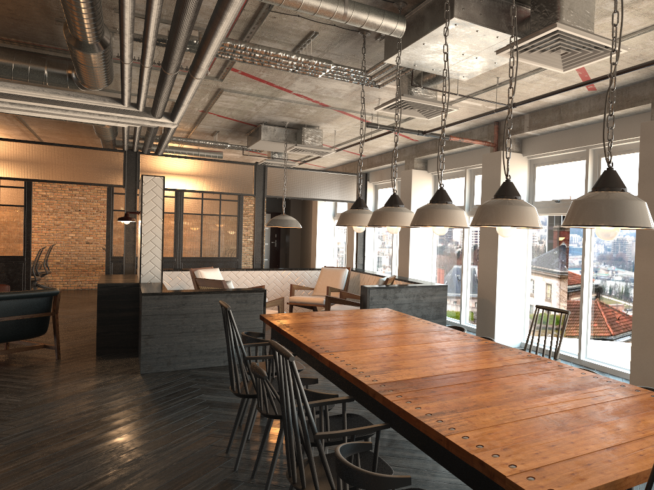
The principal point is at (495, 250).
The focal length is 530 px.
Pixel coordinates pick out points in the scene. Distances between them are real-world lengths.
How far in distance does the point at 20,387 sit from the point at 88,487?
105 inches

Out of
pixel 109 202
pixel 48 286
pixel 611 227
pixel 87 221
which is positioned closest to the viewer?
pixel 611 227

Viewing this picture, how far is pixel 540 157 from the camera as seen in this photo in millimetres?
7202

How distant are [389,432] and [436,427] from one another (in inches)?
88.9

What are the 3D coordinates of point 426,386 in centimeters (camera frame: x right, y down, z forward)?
(-32, 64, 250)

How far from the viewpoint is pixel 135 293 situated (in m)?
6.31

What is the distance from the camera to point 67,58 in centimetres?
485

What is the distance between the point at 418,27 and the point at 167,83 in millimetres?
2310

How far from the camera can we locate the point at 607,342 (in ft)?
20.4

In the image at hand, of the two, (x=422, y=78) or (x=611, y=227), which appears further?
(x=422, y=78)

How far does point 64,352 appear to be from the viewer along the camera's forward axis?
6.18 meters

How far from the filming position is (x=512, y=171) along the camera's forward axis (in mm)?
7206

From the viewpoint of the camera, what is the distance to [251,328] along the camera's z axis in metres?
5.96

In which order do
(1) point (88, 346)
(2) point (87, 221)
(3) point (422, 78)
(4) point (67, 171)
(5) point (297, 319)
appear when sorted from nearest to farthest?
(5) point (297, 319) < (3) point (422, 78) < (1) point (88, 346) < (4) point (67, 171) < (2) point (87, 221)

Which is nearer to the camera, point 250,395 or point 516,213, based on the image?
point 516,213

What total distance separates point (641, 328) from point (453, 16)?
10.9ft

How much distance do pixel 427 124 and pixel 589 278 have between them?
3.24 meters

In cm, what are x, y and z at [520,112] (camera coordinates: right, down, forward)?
(31, -174, 672)

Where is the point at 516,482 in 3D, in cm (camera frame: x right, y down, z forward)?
(6, 68, 155)

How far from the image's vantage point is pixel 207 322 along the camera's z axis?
18.7 ft

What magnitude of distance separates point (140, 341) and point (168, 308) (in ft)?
1.34

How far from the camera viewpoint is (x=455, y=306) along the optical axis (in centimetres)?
907

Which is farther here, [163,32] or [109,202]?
[109,202]
